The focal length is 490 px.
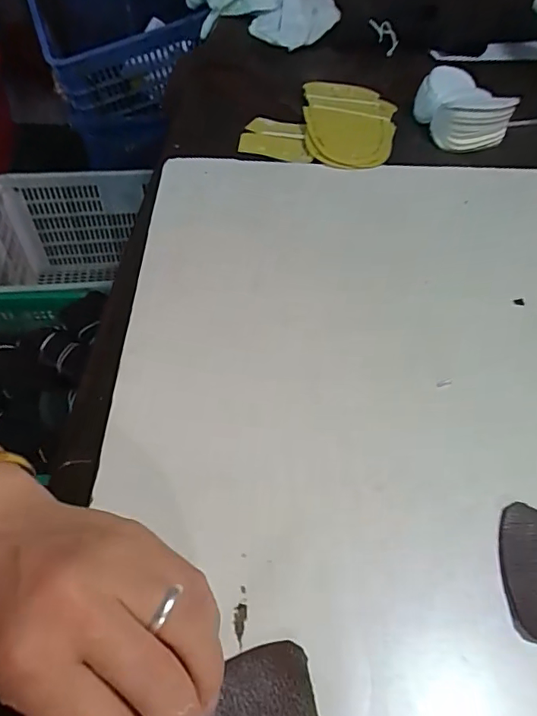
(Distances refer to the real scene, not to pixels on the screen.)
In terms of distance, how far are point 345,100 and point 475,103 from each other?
0.501 ft

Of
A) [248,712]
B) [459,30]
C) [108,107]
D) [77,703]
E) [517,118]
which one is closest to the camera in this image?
[77,703]

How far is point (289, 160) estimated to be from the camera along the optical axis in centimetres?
51.9

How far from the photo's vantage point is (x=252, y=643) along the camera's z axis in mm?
235

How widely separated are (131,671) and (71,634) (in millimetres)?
25

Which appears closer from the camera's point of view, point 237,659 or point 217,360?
point 237,659

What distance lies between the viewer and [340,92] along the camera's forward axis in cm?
61.1

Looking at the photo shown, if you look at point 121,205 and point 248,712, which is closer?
point 248,712

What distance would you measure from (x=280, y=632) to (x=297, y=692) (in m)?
0.026

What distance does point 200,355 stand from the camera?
0.375m

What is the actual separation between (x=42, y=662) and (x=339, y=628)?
138mm

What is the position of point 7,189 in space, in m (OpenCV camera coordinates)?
(-0.678, -0.437, 1.289)

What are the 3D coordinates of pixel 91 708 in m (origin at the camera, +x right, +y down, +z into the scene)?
(-0.061, 0.121, 0.167)

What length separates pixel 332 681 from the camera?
22.6cm

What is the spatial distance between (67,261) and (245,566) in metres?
1.433

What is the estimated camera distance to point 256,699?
222 mm

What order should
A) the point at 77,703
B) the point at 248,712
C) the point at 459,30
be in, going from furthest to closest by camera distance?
the point at 459,30 > the point at 248,712 > the point at 77,703

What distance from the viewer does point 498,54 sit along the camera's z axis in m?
0.776

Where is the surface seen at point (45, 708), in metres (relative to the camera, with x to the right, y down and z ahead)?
(-0.076, 0.119, 0.165)

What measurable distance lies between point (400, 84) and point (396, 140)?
1.041ft

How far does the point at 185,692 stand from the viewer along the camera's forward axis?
17.8 centimetres

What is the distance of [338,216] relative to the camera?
47.0cm
